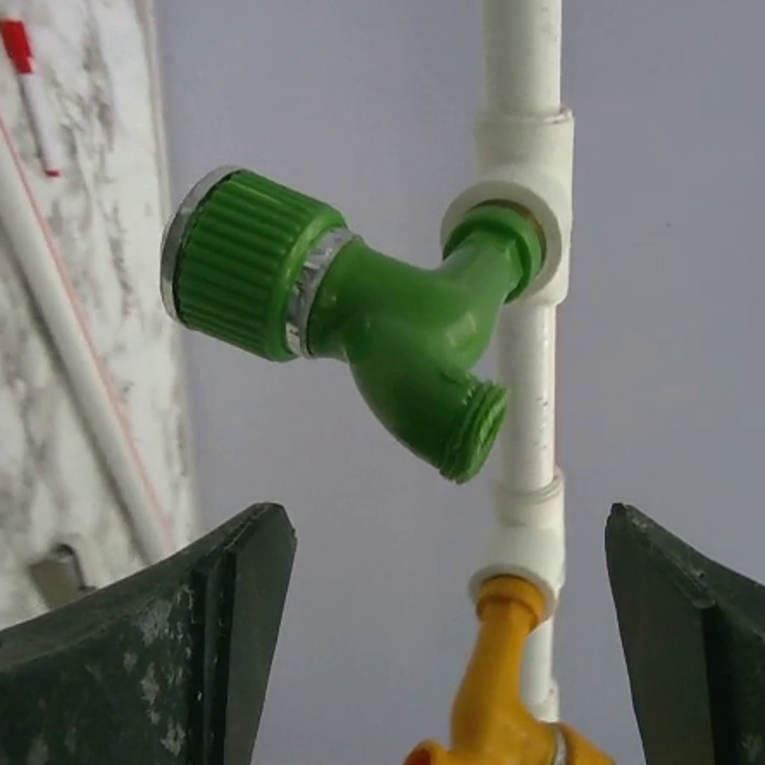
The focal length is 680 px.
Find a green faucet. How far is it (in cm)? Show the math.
Pixel: (267, 274)
Edge pixels: (163, 266), (486, 344)
Span in pixels = sqrt((486 - 163)^2 + (344 - 266)^2) = 332 px
Physical span: about 6.8 cm
Depth = focal length * physical span / span in pixels = 680 * 6.8 / 332 = 13.9 cm
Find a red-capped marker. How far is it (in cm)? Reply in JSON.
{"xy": [11, 26], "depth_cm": 46.5}
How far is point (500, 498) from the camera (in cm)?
28.9
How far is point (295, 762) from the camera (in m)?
0.81
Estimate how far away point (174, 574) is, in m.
0.10
